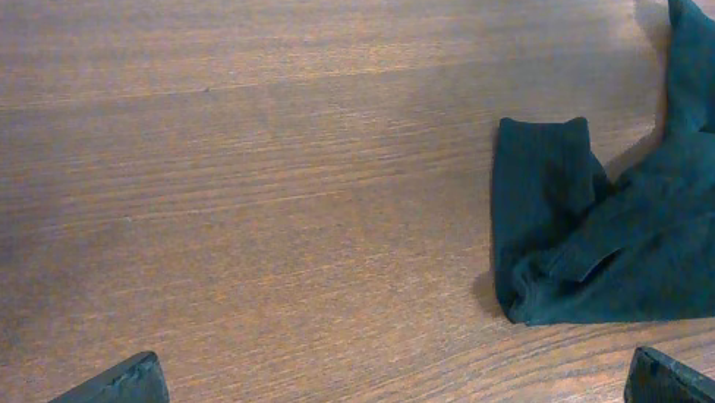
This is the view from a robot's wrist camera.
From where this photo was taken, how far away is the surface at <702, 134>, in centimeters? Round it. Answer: about 37cm
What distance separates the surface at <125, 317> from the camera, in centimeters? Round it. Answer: about 29cm
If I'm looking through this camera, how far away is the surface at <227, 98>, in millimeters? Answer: about 371mm
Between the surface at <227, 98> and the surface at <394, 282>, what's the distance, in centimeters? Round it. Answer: about 19cm
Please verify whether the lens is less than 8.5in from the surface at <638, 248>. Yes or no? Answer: no
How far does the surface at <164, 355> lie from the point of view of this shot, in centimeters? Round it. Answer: about 28cm
